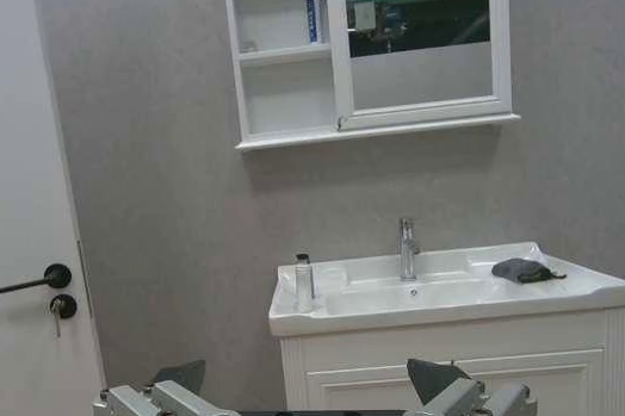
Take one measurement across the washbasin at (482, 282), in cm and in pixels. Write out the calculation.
Actual span: about 78.4 cm
Endpoints: (272, 301), (597, 272)
Span in the image = sqrt((597 - 272)^2 + (301 - 272)^2) = 326 px
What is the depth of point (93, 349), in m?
0.985
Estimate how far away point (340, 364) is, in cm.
106.6
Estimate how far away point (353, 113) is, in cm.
130.2
